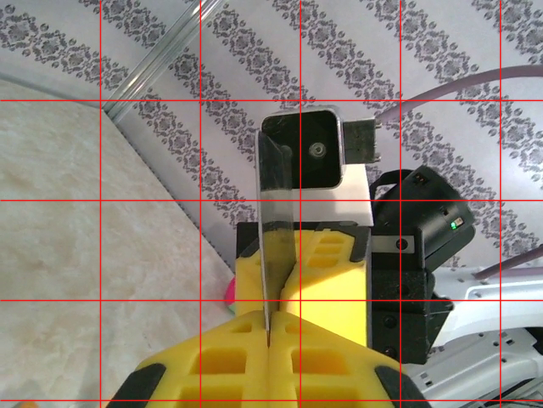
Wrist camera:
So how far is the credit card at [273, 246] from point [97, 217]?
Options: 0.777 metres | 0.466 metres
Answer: 0.466 metres
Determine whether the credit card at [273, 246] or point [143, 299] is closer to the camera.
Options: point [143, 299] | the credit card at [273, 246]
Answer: the credit card at [273, 246]
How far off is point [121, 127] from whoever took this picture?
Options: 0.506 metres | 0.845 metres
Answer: 0.845 metres
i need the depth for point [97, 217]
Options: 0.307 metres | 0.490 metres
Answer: 0.490 metres
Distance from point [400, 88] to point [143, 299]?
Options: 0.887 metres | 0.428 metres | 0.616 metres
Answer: 0.616 metres
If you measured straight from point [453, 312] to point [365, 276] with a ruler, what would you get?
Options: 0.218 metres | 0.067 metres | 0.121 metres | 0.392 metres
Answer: 0.218 metres
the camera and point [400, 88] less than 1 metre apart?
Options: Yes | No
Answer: Yes
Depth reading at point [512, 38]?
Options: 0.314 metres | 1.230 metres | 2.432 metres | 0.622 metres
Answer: 0.622 metres
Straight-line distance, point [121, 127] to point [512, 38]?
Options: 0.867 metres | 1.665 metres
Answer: 0.867 metres
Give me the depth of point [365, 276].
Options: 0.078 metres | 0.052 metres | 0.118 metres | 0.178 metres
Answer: 0.118 metres
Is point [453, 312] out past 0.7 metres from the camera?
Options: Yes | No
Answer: No
